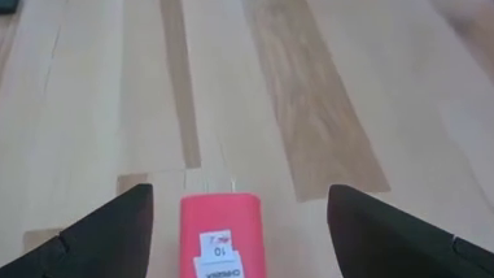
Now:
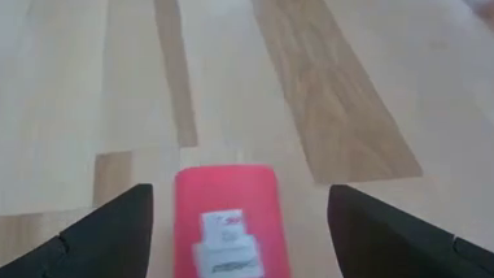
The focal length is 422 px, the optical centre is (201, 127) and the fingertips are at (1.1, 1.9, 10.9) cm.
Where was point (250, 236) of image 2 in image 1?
[236, 251]
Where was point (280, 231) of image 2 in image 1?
[260, 247]
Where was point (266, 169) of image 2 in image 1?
[252, 196]
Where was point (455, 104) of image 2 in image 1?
[426, 124]
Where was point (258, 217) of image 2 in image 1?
[243, 236]
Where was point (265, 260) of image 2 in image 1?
[246, 270]
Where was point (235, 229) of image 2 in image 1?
[224, 246]
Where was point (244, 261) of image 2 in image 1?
[231, 271]
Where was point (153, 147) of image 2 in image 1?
[164, 169]
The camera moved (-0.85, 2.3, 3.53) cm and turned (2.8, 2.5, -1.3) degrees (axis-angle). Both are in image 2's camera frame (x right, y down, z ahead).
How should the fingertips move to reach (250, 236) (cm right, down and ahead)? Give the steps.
In image 1: (236, 251)
Lens distortion: small
Without the rotation = (236, 251) rotated by (-2.8, -2.5, 1.3) degrees = (215, 274)
Shift in y = 274 - 236 = 38 px
Pixels from centre = 274 - 127 = 147 px
Depth = (focal length * move down - pixels from centre * move ahead) / shift = (422 * 2.3 - 147 * 3.53) / 38 = (970.6 - 518.91) / 38 = 451.69 / 38 = 11.9 cm
Right of the camera = (x - centre x) * depth / focal length = (250 - 201) * 11.9 / 422 = 1.4 cm
Down from the camera = (y - centre y) * depth / focal length = (236 - 127) * 11.9 / 422 = 3.1 cm
Offset = (right, down, depth) - fingertips = (1.4, 3.1, 11.9) - (1.1, 1.9, 10.9) = (0.3, 1.2, 1.0) cm
If I closed now, would that point be between the fingertips? maybe
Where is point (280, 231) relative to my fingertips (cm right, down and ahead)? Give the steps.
In image 1: (260, 247)
Lens distortion: small
Without the rotation = (260, 247) rotated by (-2.8, -2.5, 1.3) degrees = (239, 270)
Shift in x = 239 - 280 = -41 px
Pixels from centre = 239 - 201 = 38 px
Depth = (focal length * move right - pixels from centre * move ahead) / shift = (422 * (-0.85) - 38 * 3.53) / (-41) = (-358.7 - 134.14) / (-41) = -492.84 / (-41) = 12.0 cm
Right of the camera = (x - centre x) * depth / focal length = (280 - 201) * 12.0 / 422 = 2.2 cm
Down from the camera = (y - centre y) * depth / focal length = (231 - 127) * 12.0 / 422 = 3.0 cm
Offset = (right, down, depth) - fingertips = (2.2, 3.0, 12.0) - (1.1, 1.9, 10.9) = (1.1, 1.1, 1.1) cm
If I closed now, would that point be between the fingertips? maybe
